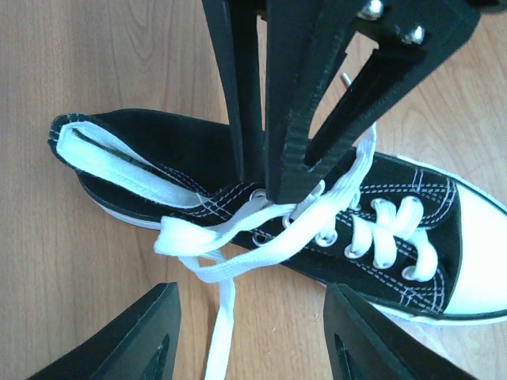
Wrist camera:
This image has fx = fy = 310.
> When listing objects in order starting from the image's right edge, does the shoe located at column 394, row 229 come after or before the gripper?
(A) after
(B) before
(B) before
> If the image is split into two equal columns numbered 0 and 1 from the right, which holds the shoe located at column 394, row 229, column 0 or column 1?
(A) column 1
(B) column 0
(B) column 0
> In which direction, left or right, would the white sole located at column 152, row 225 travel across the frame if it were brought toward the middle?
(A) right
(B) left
(A) right
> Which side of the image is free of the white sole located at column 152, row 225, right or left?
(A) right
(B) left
(A) right
